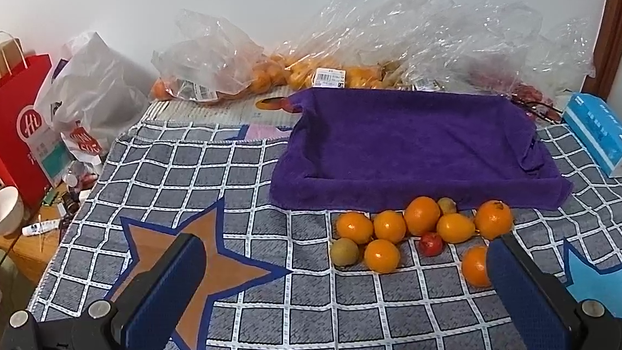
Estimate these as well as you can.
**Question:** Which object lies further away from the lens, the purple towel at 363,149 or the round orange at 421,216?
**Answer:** the purple towel

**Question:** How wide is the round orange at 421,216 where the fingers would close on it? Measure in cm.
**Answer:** 3.7 cm

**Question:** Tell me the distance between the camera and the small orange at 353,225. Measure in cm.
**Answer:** 32.0 cm

